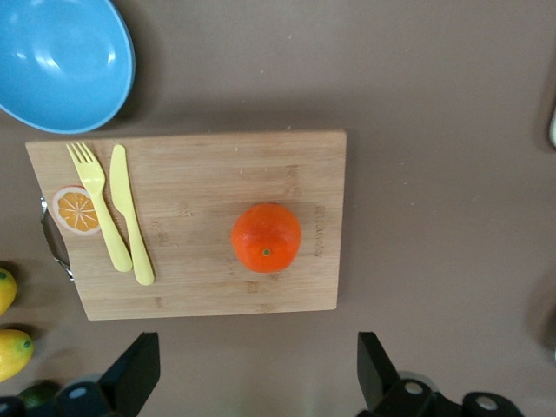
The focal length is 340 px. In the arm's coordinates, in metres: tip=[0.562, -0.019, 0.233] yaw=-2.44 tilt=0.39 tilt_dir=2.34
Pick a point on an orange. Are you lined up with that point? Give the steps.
Orange: pixel (267, 230)
Where the gripper would land: (263, 176)
Gap right in the image ~ 0.002 m
Gap up in the image ~ -0.036 m
Image right, in the arm's axes = (cos(yaw), sin(yaw)) = (cos(-2.44), sin(-2.44)) = (-0.764, -0.645)
Image up, in the arm's axes = (-sin(yaw), cos(yaw)) = (0.645, -0.764)
Move = gap right * image right + gap up * image up = 0.002 * (-0.764, -0.645) + (-0.036) * (0.645, -0.764) = (-0.025, 0.026) m
New position = tip + move = (0.562, -0.019) + (-0.025, 0.026) = (0.537, 0.007) m
Distance to move = sqrt((-0.025)**2 + 0.026**2) = 0.036 m
Lined up (within 0.02 m)? 0.036 >= 0.02, so no
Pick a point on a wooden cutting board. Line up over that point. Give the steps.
Wooden cutting board: pixel (194, 182)
Where the gripper would land: (263, 176)
Gap right in the image ~ -0.075 m
Gap up in the image ~ -0.005 m
Image right, in the arm's axes = (cos(yaw), sin(yaw)) = (cos(-2.44), sin(-2.44)) = (-0.764, -0.645)
Image up, in the arm's axes = (-sin(yaw), cos(yaw)) = (0.645, -0.764)
Move = gap right * image right + gap up * image up = -0.075 * (-0.764, -0.645) + (-0.005) * (0.645, -0.764) = (0.054, 0.052) m
New position = tip + move = (0.562, -0.019) + (0.054, 0.052) = (0.616, 0.033) m
Distance to move = sqrt(0.054**2 + 0.052**2) = 0.075 m
Already lined up (within 0.02 m)? 0.075 >= 0.02, so no
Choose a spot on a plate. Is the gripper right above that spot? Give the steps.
Plate: pixel (68, 58)
Where the gripper would land: (263, 176)
Gap right in the image ~ -0.173 m
Gap up in the image ~ 0.120 m
Image right, in the arm's axes = (cos(yaw), sin(yaw)) = (cos(-2.44), sin(-2.44)) = (-0.764, -0.645)
Image up, in the arm's axes = (-sin(yaw), cos(yaw)) = (0.645, -0.764)
Move = gap right * image right + gap up * image up = -0.173 * (-0.764, -0.645) + 0.120 * (0.645, -0.764) = (0.210, 0.020) m
New position = tip + move = (0.562, -0.019) + (0.210, 0.020) = (0.772, 0.001) m
Distance to move = sqrt(0.210**2 + 0.020**2) = 0.211 m
Lined up (within 0.02 m)? 0.211 >= 0.02, so no
